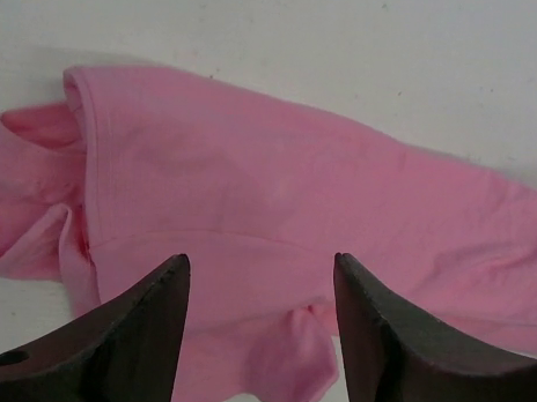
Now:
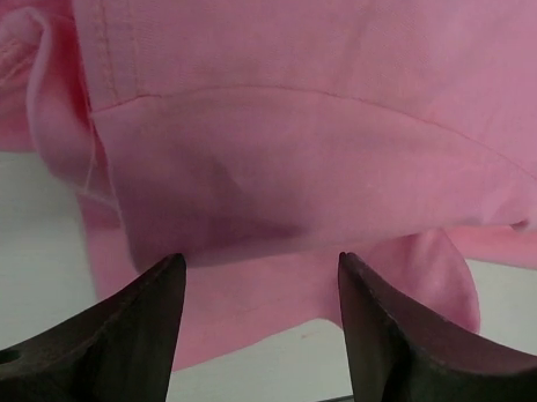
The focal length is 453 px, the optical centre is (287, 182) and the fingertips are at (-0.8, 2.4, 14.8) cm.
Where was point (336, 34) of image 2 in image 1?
[211, 200]
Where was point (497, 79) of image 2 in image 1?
[317, 210]
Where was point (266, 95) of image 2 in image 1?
[179, 234]
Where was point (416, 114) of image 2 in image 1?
[268, 237]
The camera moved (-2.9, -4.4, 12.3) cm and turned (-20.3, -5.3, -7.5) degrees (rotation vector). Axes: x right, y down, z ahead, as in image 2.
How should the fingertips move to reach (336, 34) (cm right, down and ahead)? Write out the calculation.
Match in image 1: (211, 200)
Lens distortion: small
Without the rotation = (211, 200) rotated by (20.3, 5.3, 7.5) degrees = (260, 28)
Disparity in x = 260 - 336 = -76 px
Pixels from centre = 260 - 287 = -27 px
Depth = (focal length · move right - pixels from centre · move ahead) / disparity = (453 · (-2.9) - (-27) · 12.3) / (-76) = (-1313.7 - (-332.1)) / (-76) = -981.6 / (-76) = 12.9 cm
Right of the camera = (x - centre x) · depth / focal length = (336 - 287) · 12.9 / 453 = 1.4 cm
Down from the camera = (y - centre y) · depth / focal length = (34 - 182) · 12.9 / 453 = -4.2 cm
From the fingertips = (right, down, depth) - fingertips = (1.4, -4.2, 12.9) - (-0.8, 2.4, 14.8) = (2.2, -6.6, -1.9) cm
Would the fingertips close on that exact spot? no
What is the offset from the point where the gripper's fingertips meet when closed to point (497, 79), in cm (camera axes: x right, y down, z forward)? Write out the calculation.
Match in image 1: (317, 210)
Lens distortion: small
Without the rotation = (317, 210) rotated by (20.3, 5.3, 7.5) degrees = (369, 52)
Disparity in x = 369 - 497 = -128 px
Pixels from centre = 369 - 287 = 82 px
Depth = (focal length · move right - pixels from centre · move ahead) / disparity = (453 · (-2.9) - 82 · 12.3) / (-128) = (-1313.7 - 1008.6) / (-128) = -2322.3 / (-128) = 18.1 cm
Right of the camera = (x - centre x) · depth / focal length = (497 - 287) · 18.1 / 453 = 8.4 cm
Down from the camera = (y - centre y) · depth / focal length = (79 - 182) · 18.1 / 453 = -4.1 cm
From the fingertips = (right, down, depth) - fingertips = (8.4, -4.1, 18.1) - (-0.8, 2.4, 14.8) = (9.2, -6.5, 3.3) cm
Would the fingertips close on that exact spot? no
